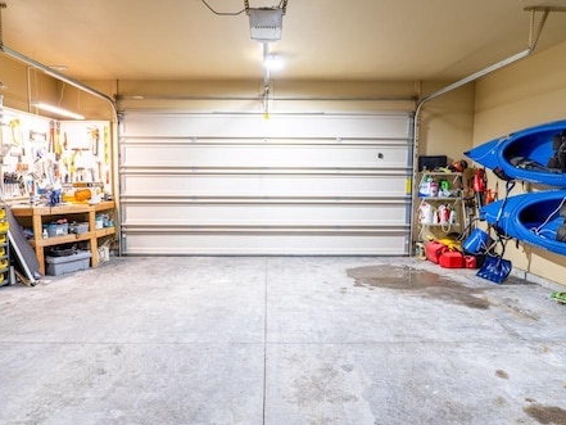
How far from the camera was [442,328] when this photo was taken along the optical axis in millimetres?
3116

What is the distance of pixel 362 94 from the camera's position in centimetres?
596

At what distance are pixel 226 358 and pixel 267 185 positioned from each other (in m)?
3.83

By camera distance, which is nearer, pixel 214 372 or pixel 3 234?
pixel 214 372

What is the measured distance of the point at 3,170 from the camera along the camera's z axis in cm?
449

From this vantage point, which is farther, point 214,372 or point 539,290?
point 539,290

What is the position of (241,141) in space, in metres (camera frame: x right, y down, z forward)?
(-0.71, -1.21, 5.95)

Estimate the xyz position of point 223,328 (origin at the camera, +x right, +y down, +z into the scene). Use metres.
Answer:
(-0.52, 1.00, 3.03)

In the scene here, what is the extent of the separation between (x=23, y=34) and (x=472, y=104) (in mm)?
6563

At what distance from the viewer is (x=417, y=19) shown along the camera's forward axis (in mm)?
3636

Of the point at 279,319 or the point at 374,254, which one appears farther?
the point at 374,254

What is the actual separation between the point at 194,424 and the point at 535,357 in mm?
2436

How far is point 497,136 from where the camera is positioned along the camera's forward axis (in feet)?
17.9

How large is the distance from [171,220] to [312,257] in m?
2.51

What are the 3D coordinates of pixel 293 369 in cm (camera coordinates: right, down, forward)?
(6, 106, 239)

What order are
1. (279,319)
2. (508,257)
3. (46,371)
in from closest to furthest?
(46,371) < (279,319) < (508,257)

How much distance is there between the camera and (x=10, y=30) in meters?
3.75

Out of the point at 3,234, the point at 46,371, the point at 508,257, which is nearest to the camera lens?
the point at 46,371

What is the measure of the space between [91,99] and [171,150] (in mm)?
1605

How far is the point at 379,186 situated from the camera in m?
6.08

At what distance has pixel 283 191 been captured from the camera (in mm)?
6037

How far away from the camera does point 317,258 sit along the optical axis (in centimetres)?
596

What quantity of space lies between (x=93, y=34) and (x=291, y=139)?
3.20 meters
